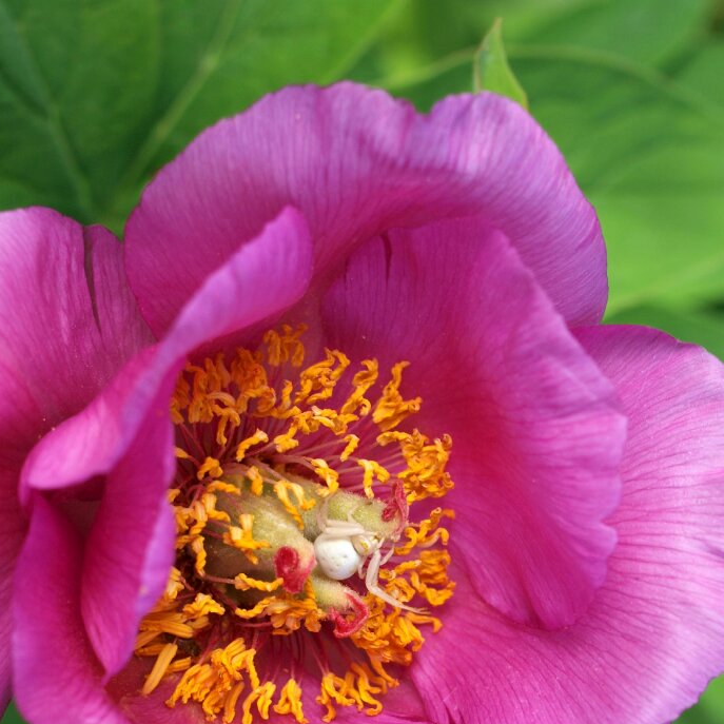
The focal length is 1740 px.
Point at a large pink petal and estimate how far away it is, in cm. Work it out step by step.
Position in the image: (366, 189)
Edge pixels: (142, 197), (576, 189)
Apparent size = sqrt((576 - 142)^2 + (197 - 189)^2) = 434 px
Real size ≈ 4.9 cm
Depth = focal length * real size / apparent size = 1740 * 4.9 / 434 = 19.6 cm
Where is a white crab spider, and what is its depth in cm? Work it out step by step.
Position in the image: (353, 555)
Edge pixels: (318, 523), (417, 610)
Apparent size = sqrt((417 - 318)^2 + (610 - 523)^2) = 132 px
Real size ≈ 1.7 cm
Depth = focal length * real size / apparent size = 1740 * 1.7 / 132 = 22.4 cm
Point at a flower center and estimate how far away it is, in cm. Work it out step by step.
Position in the image: (296, 537)
Edge pixels: (268, 718), (302, 329)
Apparent size = sqrt((302 - 268)^2 + (718 - 329)^2) = 390 px
Real size ≈ 5.0 cm
Depth = focal length * real size / apparent size = 1740 * 5.0 / 390 = 22.3 cm
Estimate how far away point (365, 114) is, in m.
0.190
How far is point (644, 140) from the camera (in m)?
0.263
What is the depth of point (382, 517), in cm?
22.7
